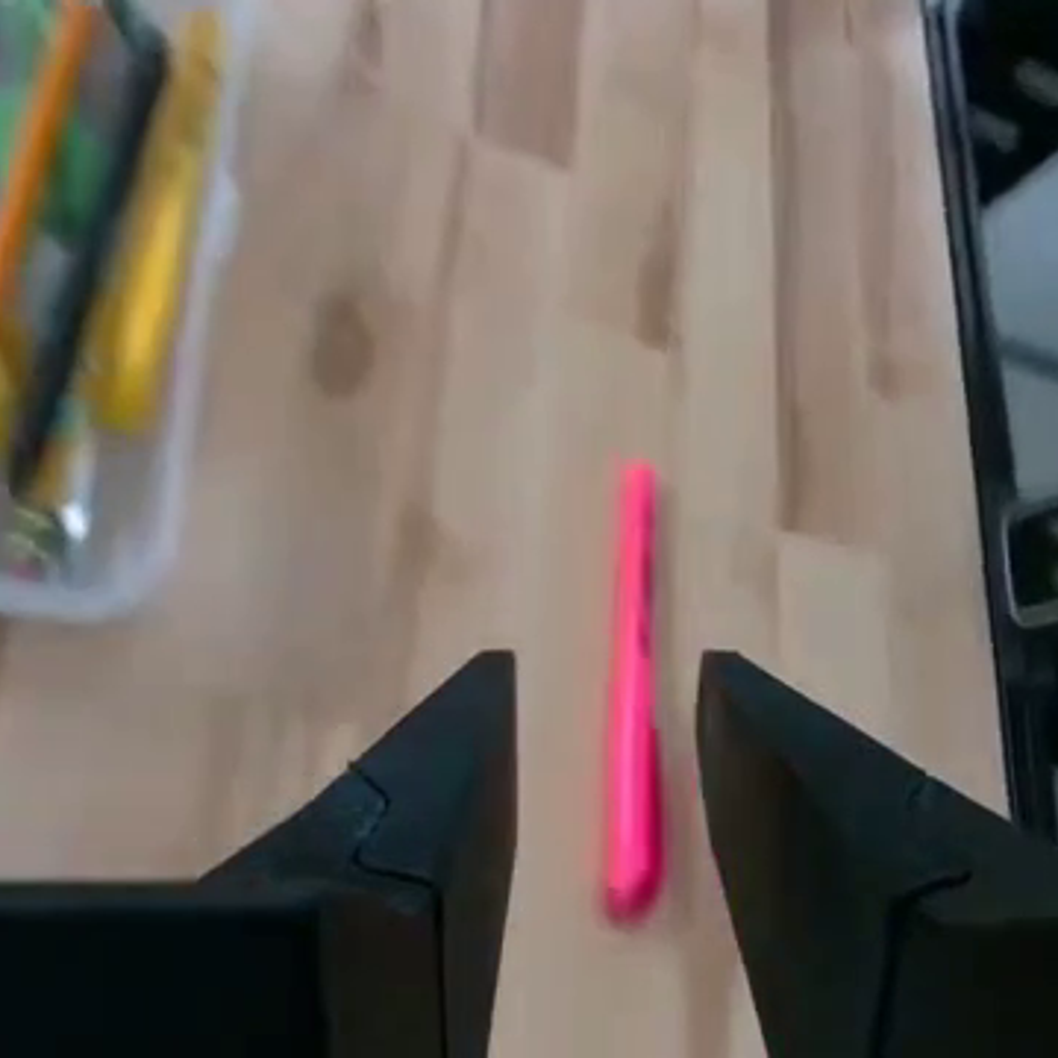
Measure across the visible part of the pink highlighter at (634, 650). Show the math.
Actual span ≈ 14.1 cm
Opposite edges: (634, 462), (634, 918)
Apparent span = 918 − 462 = 456 px
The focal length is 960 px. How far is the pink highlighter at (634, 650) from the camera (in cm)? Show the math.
Distance = focal length × actual span ÷ apparent span = 960 × 14.1 ÷ 456 = 29.7 cm
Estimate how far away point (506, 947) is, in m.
0.251
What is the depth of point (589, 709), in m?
0.284
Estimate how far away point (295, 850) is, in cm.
6.3
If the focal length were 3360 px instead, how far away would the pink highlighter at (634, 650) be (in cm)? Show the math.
Distance = focal length × actual span ÷ apparent span = 3360 × 14.1 ÷ 456 = 103.9 cm
